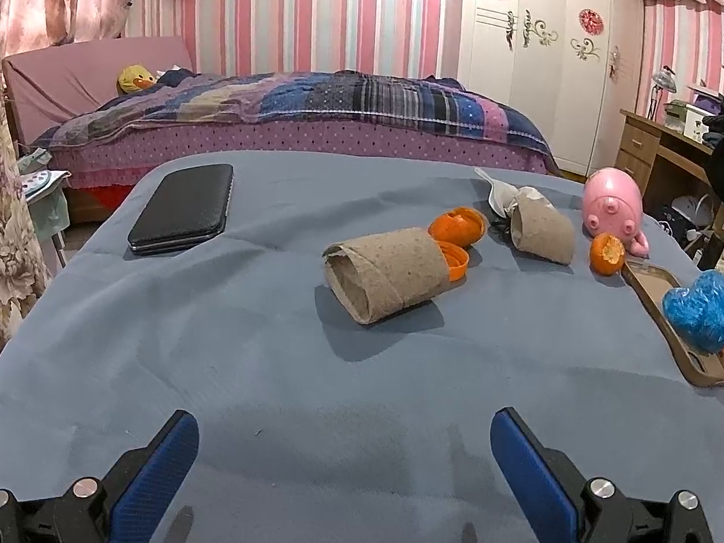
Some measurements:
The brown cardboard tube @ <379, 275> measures 4.4 cm across.
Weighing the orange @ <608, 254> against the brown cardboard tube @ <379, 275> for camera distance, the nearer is the brown cardboard tube.
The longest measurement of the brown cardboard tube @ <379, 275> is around 6.5 cm.
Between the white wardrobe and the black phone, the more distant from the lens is the white wardrobe.
